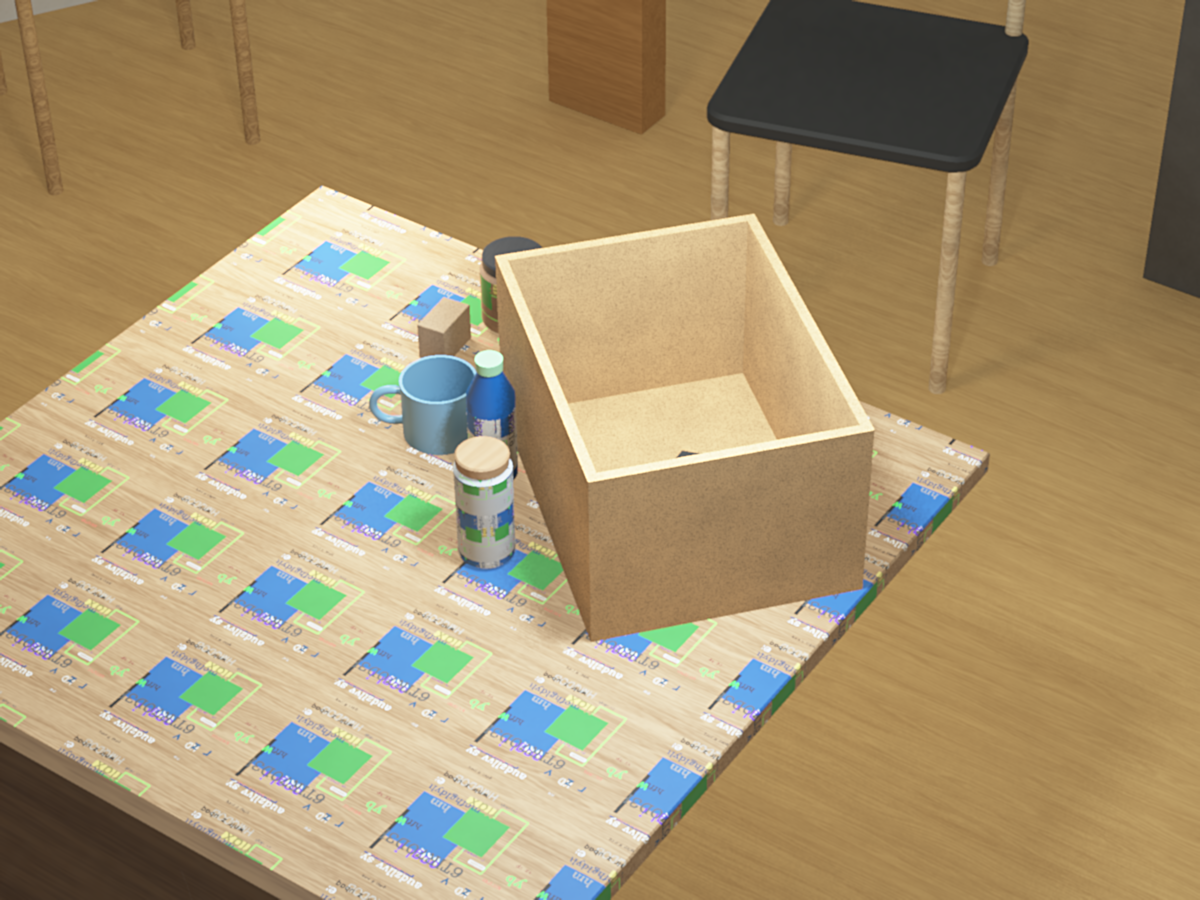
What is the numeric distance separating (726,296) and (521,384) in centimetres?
28.4

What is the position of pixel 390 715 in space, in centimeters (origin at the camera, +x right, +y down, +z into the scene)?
(-21.2, 26.9, 261.5)

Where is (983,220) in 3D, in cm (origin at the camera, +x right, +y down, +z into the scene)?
(68.5, -41.0, 460.7)

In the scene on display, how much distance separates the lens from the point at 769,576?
8.868 ft

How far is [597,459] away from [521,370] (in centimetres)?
16.4

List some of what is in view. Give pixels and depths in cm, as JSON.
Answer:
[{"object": "jar", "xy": [484, 502], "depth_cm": 271.5}, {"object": "box", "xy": [444, 329], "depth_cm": 303.1}]

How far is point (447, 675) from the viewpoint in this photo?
2.659 m

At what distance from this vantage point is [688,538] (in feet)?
8.654

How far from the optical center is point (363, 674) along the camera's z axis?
2.661m

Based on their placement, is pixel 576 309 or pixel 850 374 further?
pixel 850 374

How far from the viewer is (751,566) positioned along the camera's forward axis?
8.815 ft

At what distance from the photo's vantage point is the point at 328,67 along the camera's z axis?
503.0 centimetres

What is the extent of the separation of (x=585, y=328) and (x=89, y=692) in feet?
2.297

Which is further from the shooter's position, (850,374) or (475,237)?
(475,237)

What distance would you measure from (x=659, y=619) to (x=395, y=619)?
27.9 centimetres

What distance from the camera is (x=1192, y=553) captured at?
3920 mm

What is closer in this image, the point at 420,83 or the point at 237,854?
the point at 237,854

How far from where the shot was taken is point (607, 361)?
9.752ft
